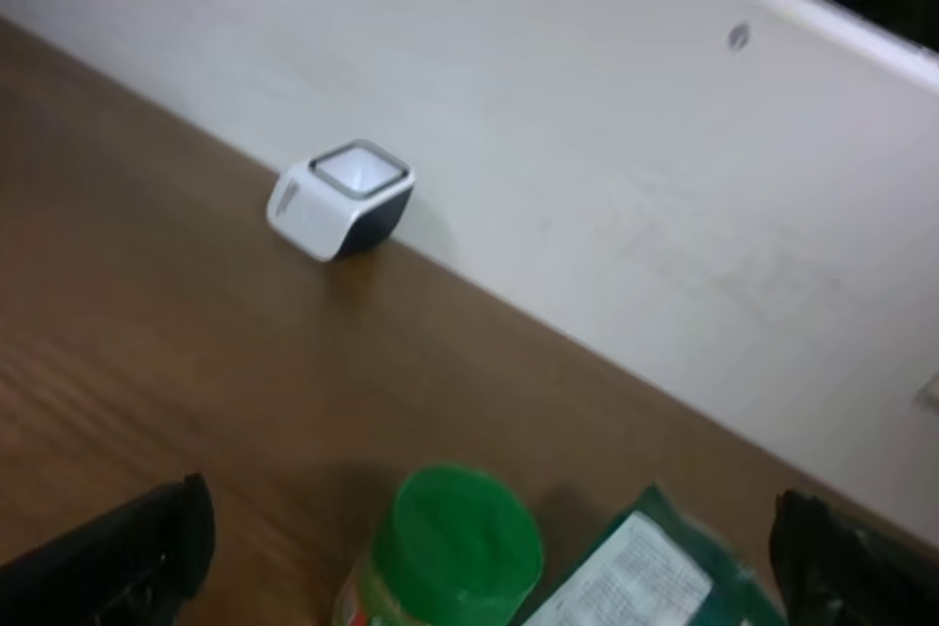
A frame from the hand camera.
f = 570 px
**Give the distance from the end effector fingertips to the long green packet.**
about 227 millimeters

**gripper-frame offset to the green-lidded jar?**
12 millimeters to the left; 97 millimeters down; 72 millimeters forward

